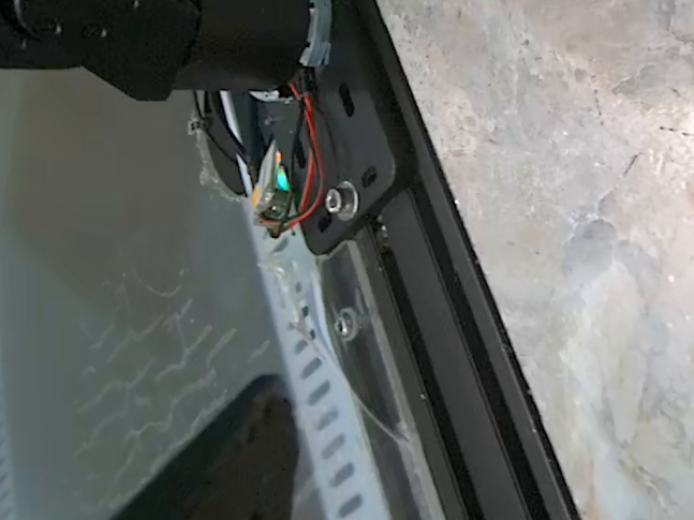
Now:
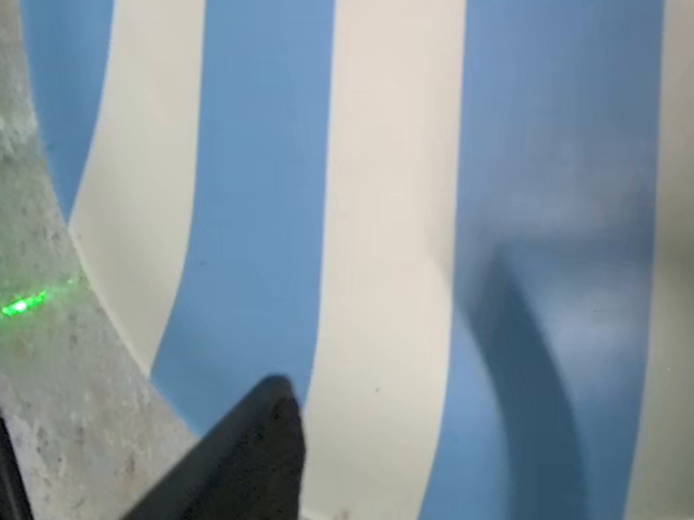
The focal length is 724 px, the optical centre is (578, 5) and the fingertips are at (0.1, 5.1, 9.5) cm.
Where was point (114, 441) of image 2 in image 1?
[450, 6]
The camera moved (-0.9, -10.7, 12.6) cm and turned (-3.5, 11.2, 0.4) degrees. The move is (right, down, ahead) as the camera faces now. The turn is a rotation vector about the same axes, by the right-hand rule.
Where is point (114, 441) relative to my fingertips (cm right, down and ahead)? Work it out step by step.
In image 1: (450, 6)
Lens distortion: small
Corrected for the turn = (450, 6) rotated by (3.5, -11.2, -0.4) degrees = (296, -38)
Shift in y = -38 - 441 = -479 px
Pixels from centre = -38 - 5 = -43 px
Depth = (focal length × move down - pixels from centre × move ahead) / shift = (724 × (-10.7) - (-43) × 12.6) / (-479) = (-7746.8 - (-541.8)) / (-479) = -7205 / (-479) = 15.0 cm
Right of the camera ≈ -9.7 cm
Down from the camera ≈ 8.4 cm
From the fingertips = (right, down, depth) - fingertips = (-9.7, 8.4, 15.0) - (0.1, 5.1, 9.5) = (-9.8, 3.3, 5.5) cm
Would closing now pinch that exact spot? no
